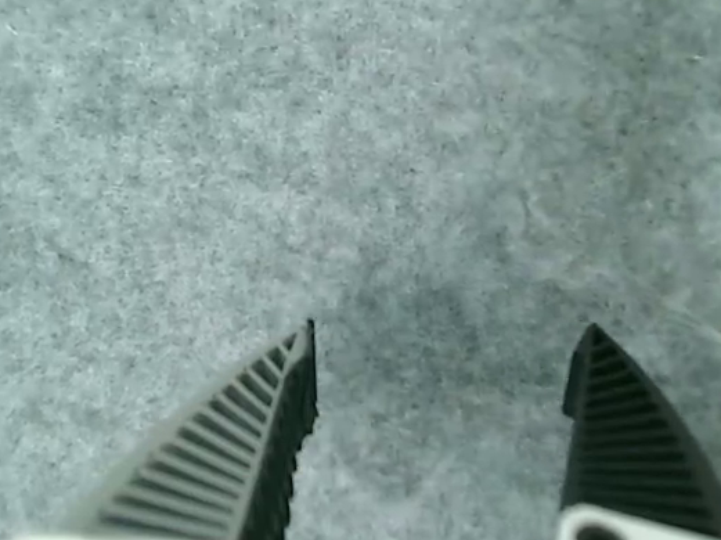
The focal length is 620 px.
Q: Give me the direct distance from the surface at <229, 414> to the surface at <213, 364>.
[1] 5.0 centimeters
[2] 2.7 centimeters
A: [1] 5.0 centimeters
Q: Estimate, in the real 3D scene, the distance from the surface at <525, 499> to the surface at <79, 413>.
[1] 10.6 centimeters
[2] 22.0 centimeters
[3] 5.1 centimeters
[4] 45.6 centimeters
A: [1] 10.6 centimeters
Q: Which sits in front relative to the camera, the surface at <229, 414> or the surface at <35, 164>?
[1] the surface at <35, 164>
[2] the surface at <229, 414>
A: [2] the surface at <229, 414>
Q: What's the camera depth reading for the surface at <170, 85>?
[1] 29.1 centimeters
[2] 14.9 centimeters
A: [2] 14.9 centimeters
Q: how far away is the surface at <525, 499> from the camera in this shot
[1] 6.9 centimeters
[2] 14.6 centimeters
A: [2] 14.6 centimeters
